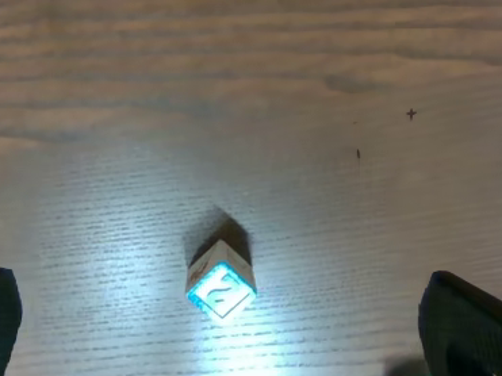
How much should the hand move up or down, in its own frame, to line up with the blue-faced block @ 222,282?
10.4 centimeters down
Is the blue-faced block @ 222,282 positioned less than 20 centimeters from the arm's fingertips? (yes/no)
yes
